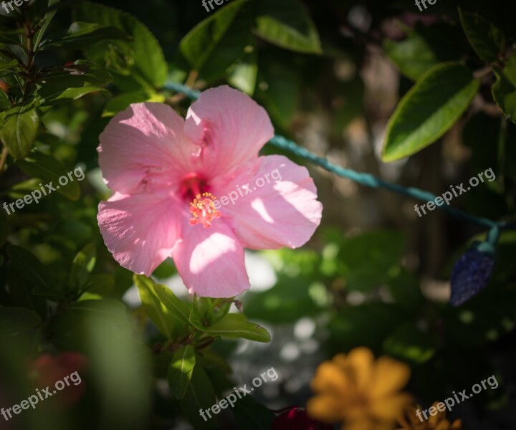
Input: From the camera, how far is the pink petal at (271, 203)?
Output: Looks like 12.4 inches.
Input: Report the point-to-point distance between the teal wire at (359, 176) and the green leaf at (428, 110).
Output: Around 1.8 inches.
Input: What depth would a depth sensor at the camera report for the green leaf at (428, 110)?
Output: The depth is 13.6 inches.
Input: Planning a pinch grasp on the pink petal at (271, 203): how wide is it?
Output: About 1.6 inches, judging by the image.
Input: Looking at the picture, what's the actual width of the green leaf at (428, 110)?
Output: My estimate is 1.0 inches.
